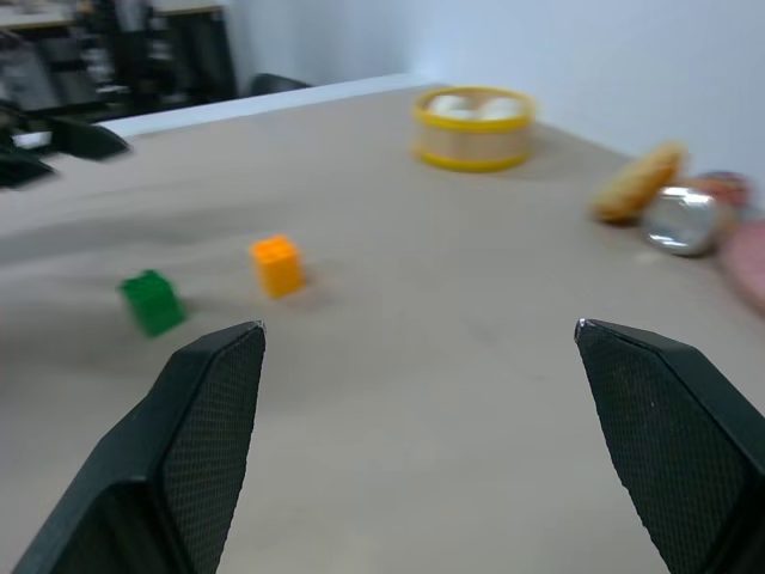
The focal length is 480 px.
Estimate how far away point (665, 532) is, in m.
0.071
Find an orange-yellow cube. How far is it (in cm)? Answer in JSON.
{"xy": [275, 256], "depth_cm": 38.0}
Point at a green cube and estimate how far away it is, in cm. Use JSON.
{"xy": [155, 305], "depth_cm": 35.2}
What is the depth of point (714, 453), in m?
0.062
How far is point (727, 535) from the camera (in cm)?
6.0
